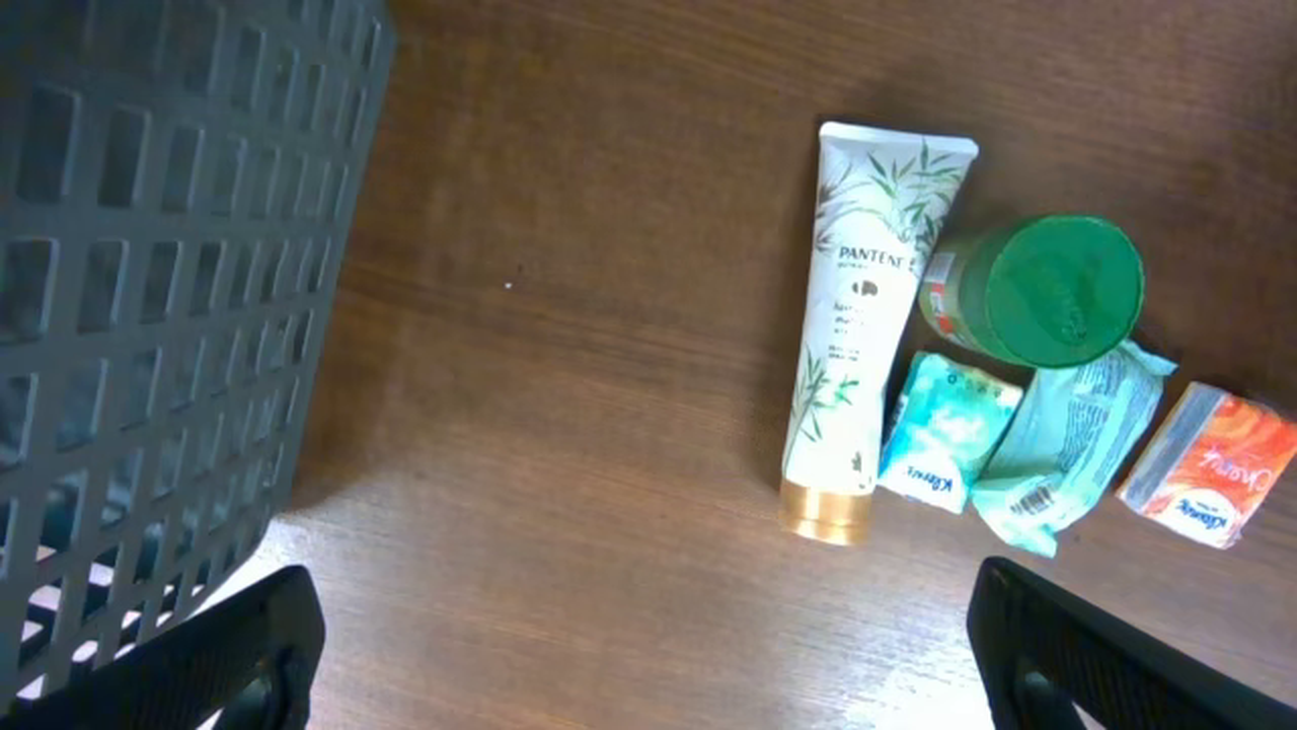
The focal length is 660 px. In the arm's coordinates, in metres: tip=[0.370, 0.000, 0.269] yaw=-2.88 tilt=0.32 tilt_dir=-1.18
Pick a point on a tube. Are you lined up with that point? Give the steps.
Tube: pixel (894, 173)
Spot straight below the gripper: (671, 360)
Gap right in the image ≈ 0.110 m
Gap up in the image ≈ 0.099 m
Image right, in the arm's axes = (cos(yaw), sin(yaw)) = (cos(-2.88), sin(-2.88)) = (-0.966, -0.259)
Image up, in the arm's axes = (-sin(yaw), cos(yaw)) = (0.259, -0.966)
Move = gap right · image right + gap up · image up = 0.110 · (-0.966, -0.259) + 0.099 · (0.259, -0.966) = (-0.081, -0.124) m
New position = tip + move = (0.370, 0.000) + (-0.081, -0.124) = (0.289, -0.124) m
Distance to move = √((-0.081)² + (-0.124)²) = 0.148 m
Lined up (within 0.02 m)? 0.148 ≥ 0.02, so no
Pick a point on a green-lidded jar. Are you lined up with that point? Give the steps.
Green-lidded jar: pixel (1034, 284)
Spot straight below the gripper: (671, 360)
Gap right in the image ≈ 0.153 m
Gap up in the image ≈ 0.045 m
Image right, in the arm's axes = (cos(yaw), sin(yaw)) = (cos(-2.88), sin(-2.88)) = (-0.966, -0.259)
Image up, in the arm's axes = (-sin(yaw), cos(yaw)) = (0.259, -0.966)
Move = gap right · image right + gap up · image up = 0.153 · (-0.966, -0.259) + 0.045 · (0.259, -0.966) = (-0.136, -0.083) m
New position = tip + move = (0.370, 0.000) + (-0.136, -0.083) = (0.234, -0.083) m
Distance to move = √((-0.136)² + (-0.083)²) = 0.159 m
Lined up (within 0.02 m)? 0.159 ≥ 0.02, so no
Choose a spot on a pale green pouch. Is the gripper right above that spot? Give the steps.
Pale green pouch: pixel (1083, 418)
Spot straight below the gripper: (671, 360)
Gap right in the image ≈ 0.213 m
Gap up in the image ≈ -0.024 m
Image right, in the arm's axes = (cos(yaw), sin(yaw)) = (cos(-2.88), sin(-2.88)) = (-0.966, -0.259)
Image up, in the arm's axes = (-sin(yaw), cos(yaw)) = (0.259, -0.966)
Move = gap right · image right + gap up · image up = 0.213 · (-0.966, -0.259) + (-0.024) · (0.259, -0.966) = (-0.212, -0.032) m
New position = tip + move = (0.370, 0.000) + (-0.212, -0.032) = (0.158, -0.032) m
Distance to move = √((-0.212)² + (-0.032)²) = 0.214 m
Lined up (within 0.02 m)? 0.214 ≥ 0.02, so no
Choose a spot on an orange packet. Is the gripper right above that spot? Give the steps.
Orange packet: pixel (1208, 467)
Spot straight below the gripper: (671, 360)
Gap right in the image ≈ 0.261 m
Gap up in the image ≈ -0.042 m
Image right, in the arm's axes = (cos(yaw), sin(yaw)) = (cos(-2.88), sin(-2.88)) = (-0.966, -0.259)
Image up, in the arm's axes = (-sin(yaw), cos(yaw)) = (0.259, -0.966)
Move = gap right · image right + gap up · image up = 0.261 · (-0.966, -0.259) + (-0.042) · (0.259, -0.966) = (-0.263, -0.027) m
New position = tip + move = (0.370, 0.000) + (-0.263, -0.027) = (0.107, -0.027) m
Distance to move = √((-0.263)² + (-0.027)²) = 0.264 m
Lined up (within 0.02 m)? 0.264 ≥ 0.02, so no
